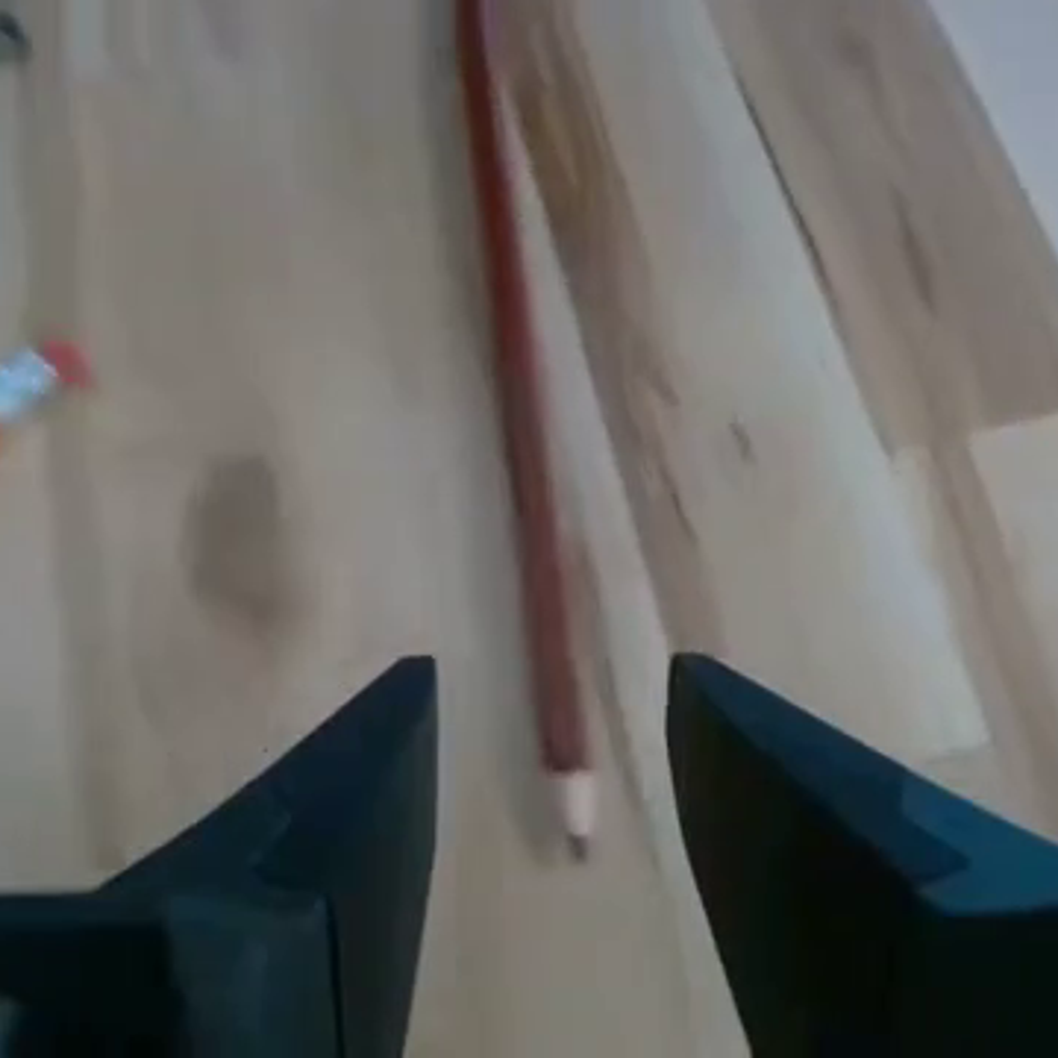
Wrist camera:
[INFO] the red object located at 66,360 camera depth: 17.2 cm
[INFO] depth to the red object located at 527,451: 16.2 cm
